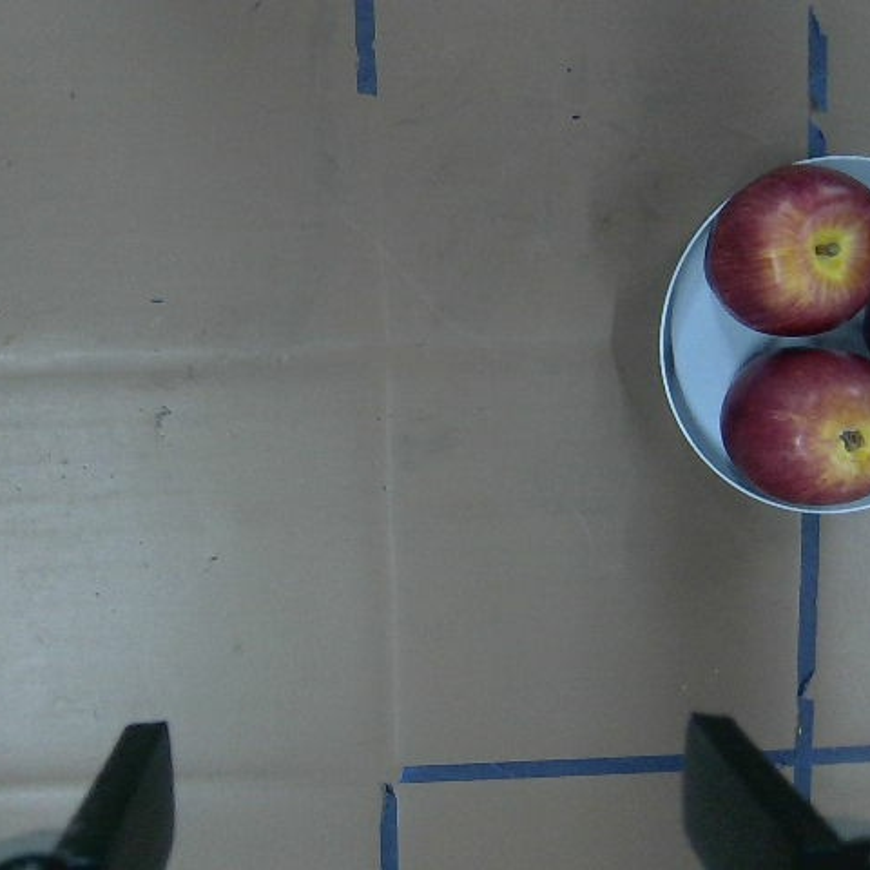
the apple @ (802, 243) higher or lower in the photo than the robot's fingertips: Higher.
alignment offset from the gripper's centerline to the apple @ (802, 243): 178 millimeters to the right, 120 millimeters up.
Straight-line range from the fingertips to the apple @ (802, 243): 308 millimeters.
